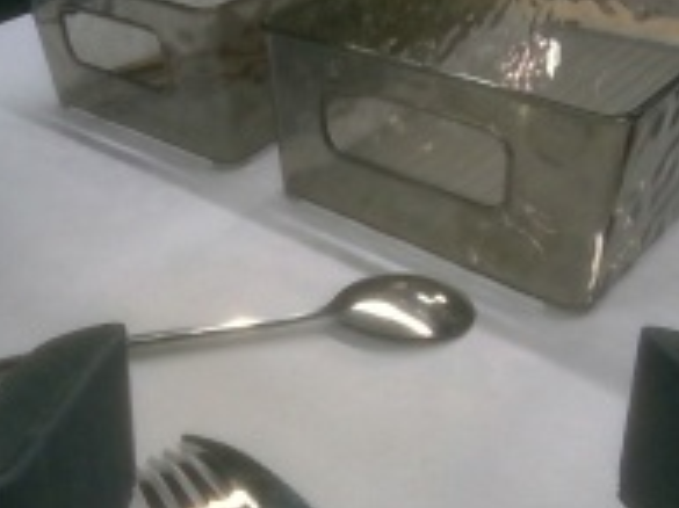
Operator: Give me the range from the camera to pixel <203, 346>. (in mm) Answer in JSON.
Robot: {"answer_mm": 270}
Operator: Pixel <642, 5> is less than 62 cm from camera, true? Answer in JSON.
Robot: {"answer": true}
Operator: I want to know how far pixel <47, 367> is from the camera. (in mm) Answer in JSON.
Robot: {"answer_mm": 84}
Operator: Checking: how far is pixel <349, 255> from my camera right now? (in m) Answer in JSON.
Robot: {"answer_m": 0.310}
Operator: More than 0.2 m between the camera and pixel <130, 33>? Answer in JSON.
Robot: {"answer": true}
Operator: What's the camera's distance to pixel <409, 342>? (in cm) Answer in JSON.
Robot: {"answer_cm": 26.7}
